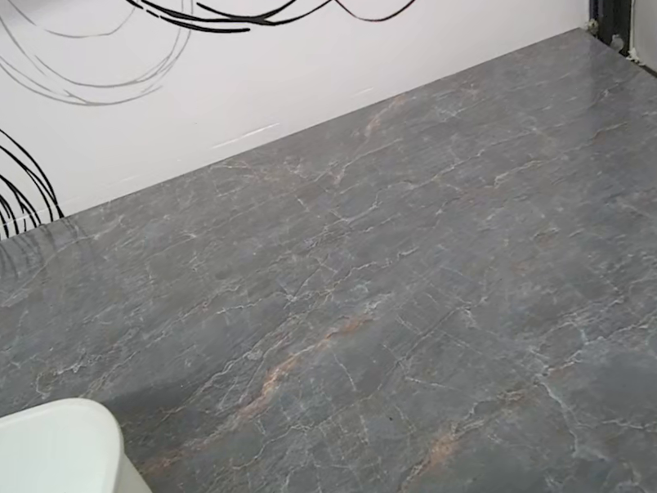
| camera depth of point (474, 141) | 45.3 cm |
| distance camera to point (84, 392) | 38.4 cm |
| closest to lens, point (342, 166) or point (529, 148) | point (529, 148) |
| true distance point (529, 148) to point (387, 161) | 11.7 cm |
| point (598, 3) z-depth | 54.7 cm |
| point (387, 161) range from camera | 47.2 cm |
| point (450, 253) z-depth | 36.9 cm |
